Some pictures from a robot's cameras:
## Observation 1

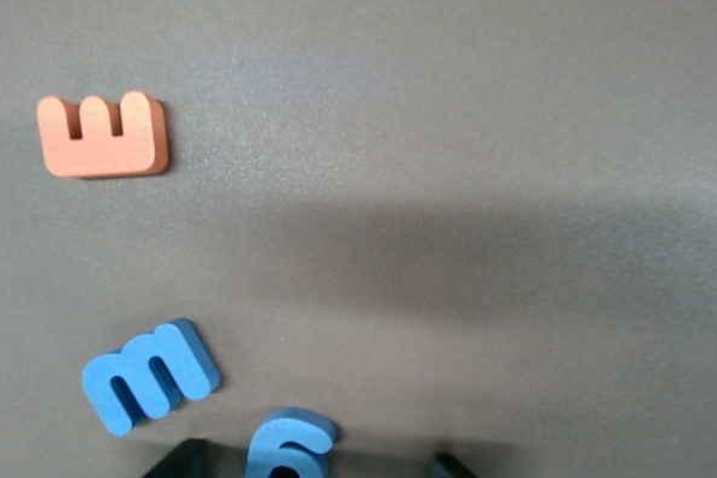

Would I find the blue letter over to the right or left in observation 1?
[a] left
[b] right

[a] left

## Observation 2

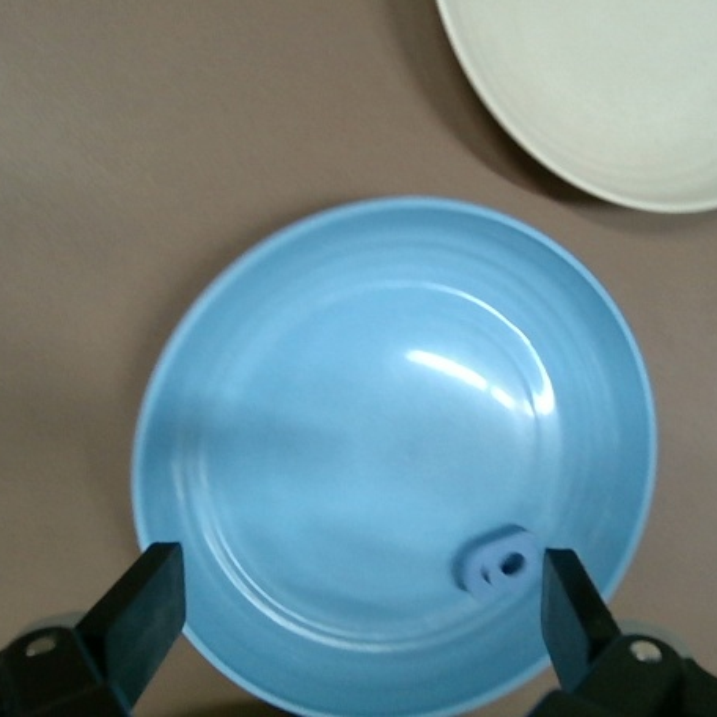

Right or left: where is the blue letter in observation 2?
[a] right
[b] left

[a] right

